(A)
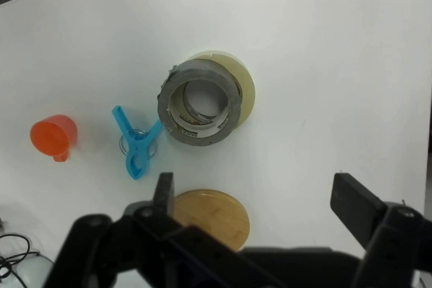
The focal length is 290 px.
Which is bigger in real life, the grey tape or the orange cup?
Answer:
grey tape
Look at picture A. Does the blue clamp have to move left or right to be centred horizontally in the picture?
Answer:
right
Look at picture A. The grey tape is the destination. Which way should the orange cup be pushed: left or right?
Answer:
right
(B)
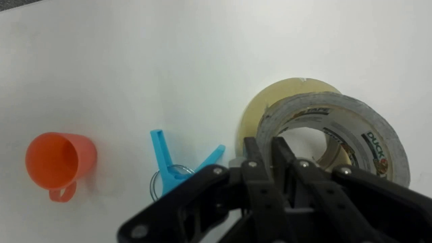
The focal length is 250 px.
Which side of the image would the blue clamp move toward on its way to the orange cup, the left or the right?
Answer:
left
